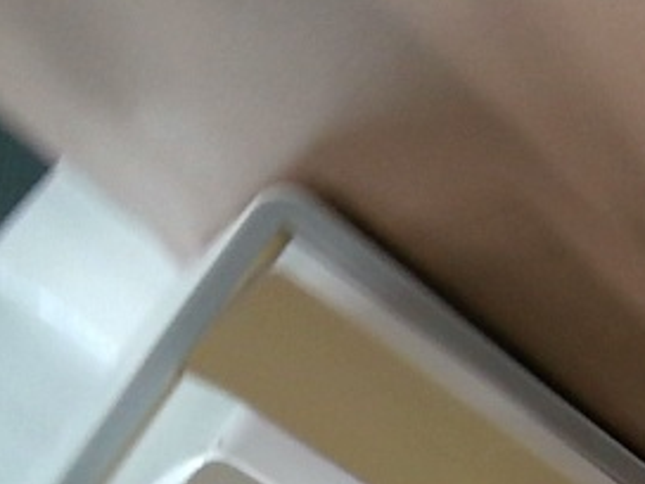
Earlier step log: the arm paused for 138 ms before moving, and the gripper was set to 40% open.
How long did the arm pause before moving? The arm paused for 138 ms before moving.
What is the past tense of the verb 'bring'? The past tense of 'bring' is 'brought'.
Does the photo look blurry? Yes, much of the photo is out of focus.
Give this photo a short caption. Blurry close-up of a pale rounded corner
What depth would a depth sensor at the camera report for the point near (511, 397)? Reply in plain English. Somewhere near 0.377 m.
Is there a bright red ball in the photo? No, there is no bright red ball in view.
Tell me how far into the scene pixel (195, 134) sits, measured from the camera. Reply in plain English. I'd say 0.431 m.
